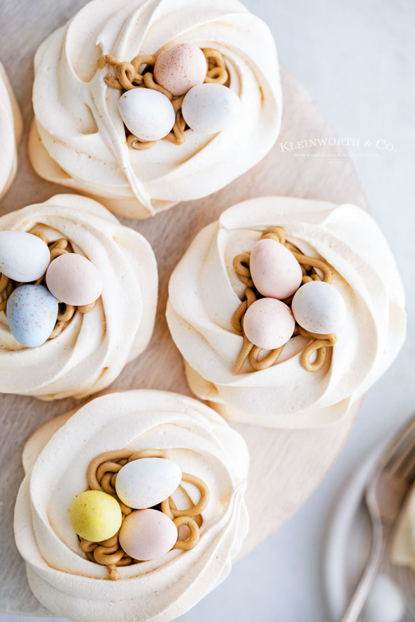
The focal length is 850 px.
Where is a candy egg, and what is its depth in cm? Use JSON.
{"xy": [147, 482], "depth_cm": 29.6}
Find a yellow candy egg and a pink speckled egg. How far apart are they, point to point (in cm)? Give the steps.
Yellow candy egg: at (95, 515), depth ≈ 29.3 cm
Pink speckled egg: at (274, 269), depth ≈ 30.6 cm
Difference across the image ≈ 10.6 cm
Depth difference = 30.6 - 29.3 = 1.3 cm
Total distance = sqrt(difference across the image^2 + depth difference^2) = sqrt(10.6^2 + 1.3^2) = 10.7 cm
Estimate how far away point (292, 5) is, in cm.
42.5
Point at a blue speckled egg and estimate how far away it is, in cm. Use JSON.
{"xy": [32, 314], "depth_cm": 29.6}
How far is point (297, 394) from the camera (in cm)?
32.3
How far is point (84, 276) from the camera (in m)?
0.297
